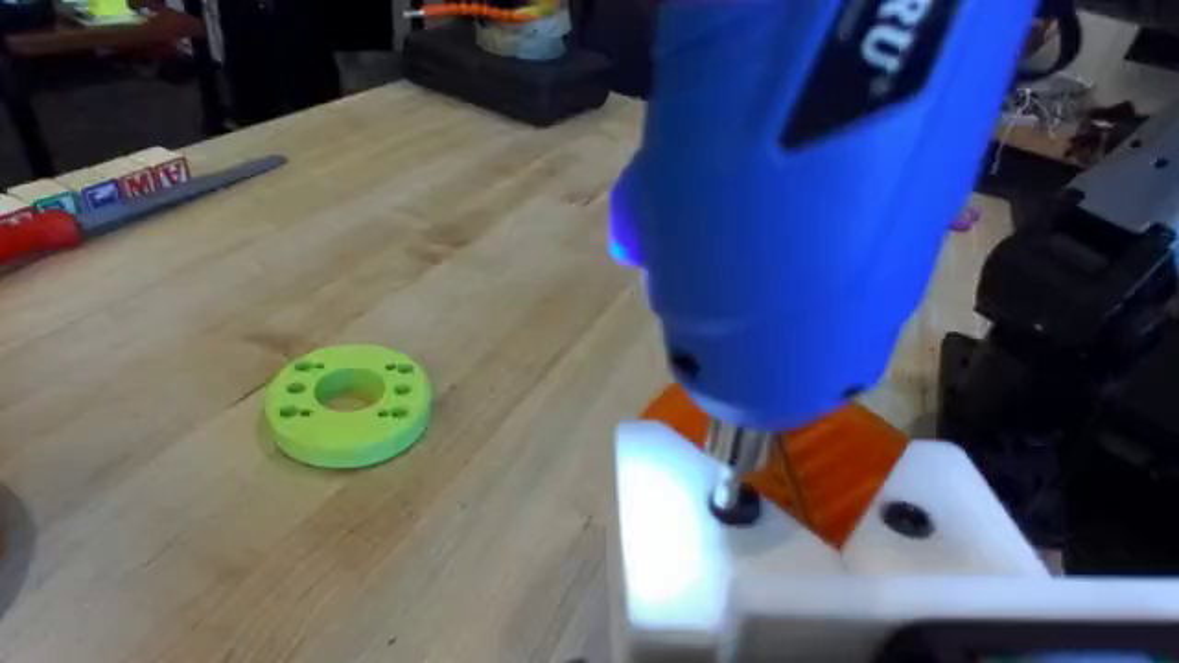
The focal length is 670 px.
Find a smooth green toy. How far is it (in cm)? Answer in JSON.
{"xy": [338, 439], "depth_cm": 35.2}
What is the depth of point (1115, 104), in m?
2.166
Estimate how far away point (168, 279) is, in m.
0.475
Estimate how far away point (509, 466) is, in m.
0.376
